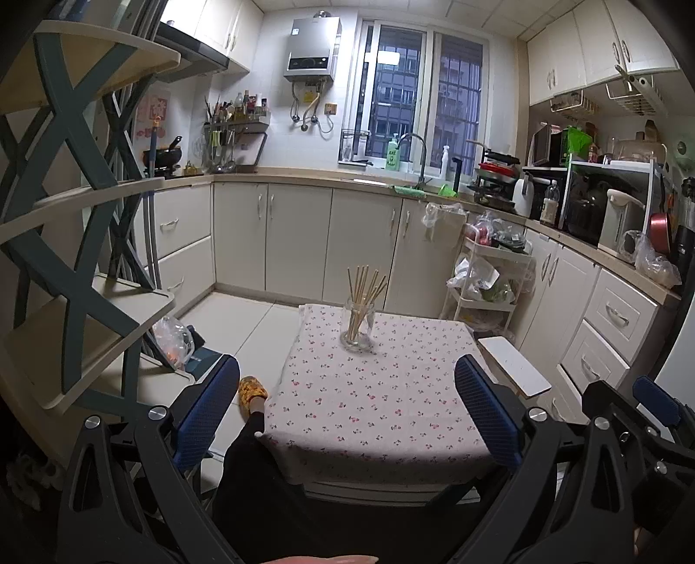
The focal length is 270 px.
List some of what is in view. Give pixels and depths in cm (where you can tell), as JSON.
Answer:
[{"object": "jar", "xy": [358, 323], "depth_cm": 70.8}, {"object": "table", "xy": [373, 416], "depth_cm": 50.4}, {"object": "chopsticks", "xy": [363, 286]}]

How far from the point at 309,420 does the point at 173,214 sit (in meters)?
1.255

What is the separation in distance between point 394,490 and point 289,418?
1.741ft

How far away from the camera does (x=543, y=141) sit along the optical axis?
126.4cm

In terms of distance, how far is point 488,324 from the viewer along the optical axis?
4.286 ft

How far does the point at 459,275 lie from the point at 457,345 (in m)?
0.645

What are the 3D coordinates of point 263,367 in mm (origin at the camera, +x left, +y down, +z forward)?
(390, 404, 1187)

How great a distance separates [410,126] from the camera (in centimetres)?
183.5

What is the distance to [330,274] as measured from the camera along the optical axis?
163.4 centimetres

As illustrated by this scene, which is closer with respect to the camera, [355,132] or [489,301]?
[489,301]

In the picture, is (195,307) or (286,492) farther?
(195,307)

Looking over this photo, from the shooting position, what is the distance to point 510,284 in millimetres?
1253

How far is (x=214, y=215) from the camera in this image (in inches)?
61.72

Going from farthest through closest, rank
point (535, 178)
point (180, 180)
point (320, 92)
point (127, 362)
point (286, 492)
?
point (320, 92), point (535, 178), point (180, 180), point (286, 492), point (127, 362)

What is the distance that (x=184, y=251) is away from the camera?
1333mm

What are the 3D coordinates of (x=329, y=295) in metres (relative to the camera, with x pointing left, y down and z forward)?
(0.102, 0.082, 1.693)

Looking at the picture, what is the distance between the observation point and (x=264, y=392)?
3.170ft

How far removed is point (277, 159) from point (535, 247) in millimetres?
1883
